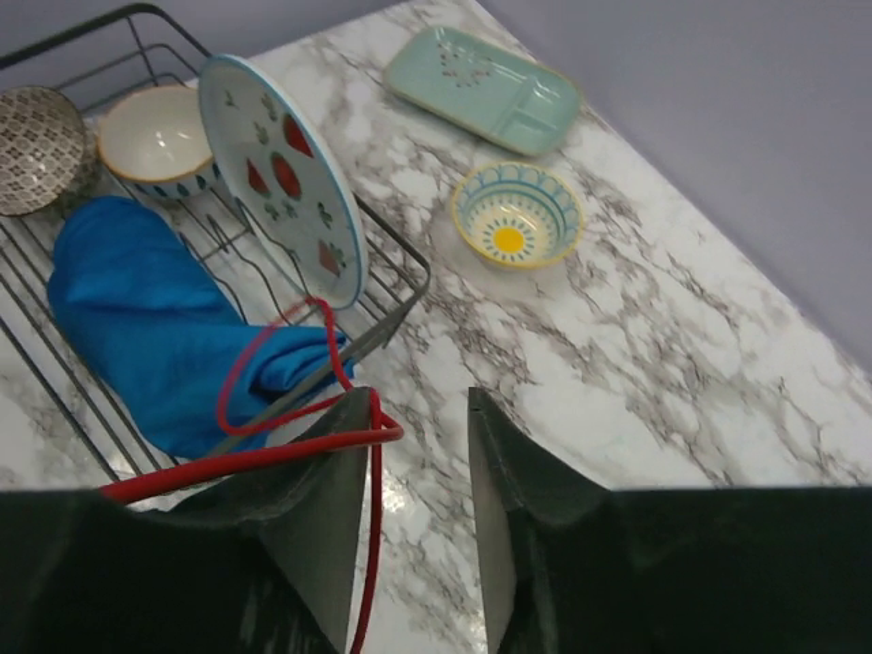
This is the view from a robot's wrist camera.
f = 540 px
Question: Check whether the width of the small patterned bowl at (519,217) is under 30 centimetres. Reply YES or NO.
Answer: YES

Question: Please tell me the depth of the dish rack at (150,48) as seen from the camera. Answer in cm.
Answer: Close to 56.1 centimetres.

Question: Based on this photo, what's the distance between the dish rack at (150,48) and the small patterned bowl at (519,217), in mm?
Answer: Around 431 millimetres.

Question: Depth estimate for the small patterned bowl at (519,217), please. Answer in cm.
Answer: About 55.0 centimetres from the camera.

